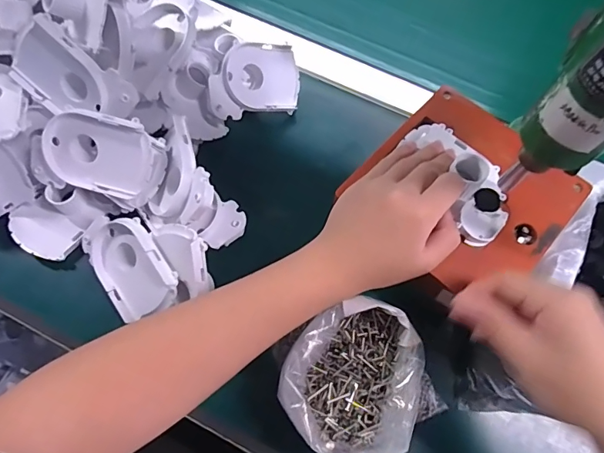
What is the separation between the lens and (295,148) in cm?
44.6

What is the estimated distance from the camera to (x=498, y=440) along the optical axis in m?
0.351

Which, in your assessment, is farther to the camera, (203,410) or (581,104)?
(203,410)

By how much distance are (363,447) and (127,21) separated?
36.1 centimetres

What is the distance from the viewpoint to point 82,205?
38.8 cm

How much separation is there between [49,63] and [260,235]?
0.727 feet

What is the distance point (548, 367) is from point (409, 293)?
0.477ft

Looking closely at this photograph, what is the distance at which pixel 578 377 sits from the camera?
23.2 cm

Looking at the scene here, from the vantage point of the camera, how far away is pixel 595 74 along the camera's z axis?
0.632 feet

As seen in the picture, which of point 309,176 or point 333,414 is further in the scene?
point 309,176

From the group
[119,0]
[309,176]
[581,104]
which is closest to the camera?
[581,104]

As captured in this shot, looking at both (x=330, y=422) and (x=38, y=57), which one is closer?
(x=330, y=422)

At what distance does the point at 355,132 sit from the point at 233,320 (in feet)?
0.811

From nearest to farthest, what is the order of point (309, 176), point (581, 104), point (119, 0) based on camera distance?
point (581, 104), point (119, 0), point (309, 176)

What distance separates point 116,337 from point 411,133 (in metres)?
0.268

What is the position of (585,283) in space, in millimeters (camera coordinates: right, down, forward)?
(249, 50, 380)

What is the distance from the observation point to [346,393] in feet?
1.038

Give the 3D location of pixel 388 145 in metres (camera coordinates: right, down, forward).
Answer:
(0.071, -0.066, 0.355)

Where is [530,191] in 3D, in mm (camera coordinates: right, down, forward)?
(184, -28, 348)

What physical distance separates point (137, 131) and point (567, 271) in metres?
0.357

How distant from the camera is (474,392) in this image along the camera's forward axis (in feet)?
1.134

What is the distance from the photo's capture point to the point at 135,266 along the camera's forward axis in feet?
1.179

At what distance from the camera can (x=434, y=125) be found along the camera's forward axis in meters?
0.366
